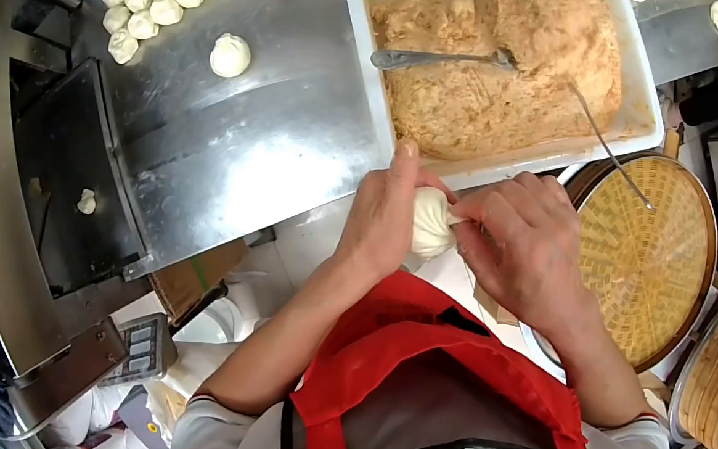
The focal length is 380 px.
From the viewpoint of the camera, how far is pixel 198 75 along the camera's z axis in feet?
1.542

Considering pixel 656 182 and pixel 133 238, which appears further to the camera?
pixel 656 182

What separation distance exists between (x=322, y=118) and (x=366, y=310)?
317mm

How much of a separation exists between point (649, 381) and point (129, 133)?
5.563 ft

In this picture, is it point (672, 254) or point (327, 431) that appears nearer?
point (327, 431)

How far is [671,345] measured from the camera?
25.97 inches

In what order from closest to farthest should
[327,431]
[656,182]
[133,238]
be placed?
1. [327,431]
2. [133,238]
3. [656,182]

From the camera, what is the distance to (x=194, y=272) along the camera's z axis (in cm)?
71.1

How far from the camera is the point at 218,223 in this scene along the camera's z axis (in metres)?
0.503

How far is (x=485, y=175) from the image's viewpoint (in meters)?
0.361

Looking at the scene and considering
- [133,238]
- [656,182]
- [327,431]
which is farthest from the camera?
[656,182]

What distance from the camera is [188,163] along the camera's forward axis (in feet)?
1.605

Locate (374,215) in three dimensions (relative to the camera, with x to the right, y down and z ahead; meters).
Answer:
(0.011, -0.006, 0.265)

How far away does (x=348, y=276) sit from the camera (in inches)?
10.97

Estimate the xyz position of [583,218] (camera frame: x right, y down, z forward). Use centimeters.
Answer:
(42.8, -0.6, 63.2)

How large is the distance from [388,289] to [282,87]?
40.7 centimetres

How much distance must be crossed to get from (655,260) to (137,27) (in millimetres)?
1076

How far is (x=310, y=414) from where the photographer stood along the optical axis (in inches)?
9.59

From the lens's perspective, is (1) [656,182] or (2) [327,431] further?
(1) [656,182]

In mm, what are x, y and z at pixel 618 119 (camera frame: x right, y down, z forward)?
(354, -140, 414)

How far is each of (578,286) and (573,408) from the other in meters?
0.106

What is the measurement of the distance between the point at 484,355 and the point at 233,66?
0.434m

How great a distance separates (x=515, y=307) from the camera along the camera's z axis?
0.788ft
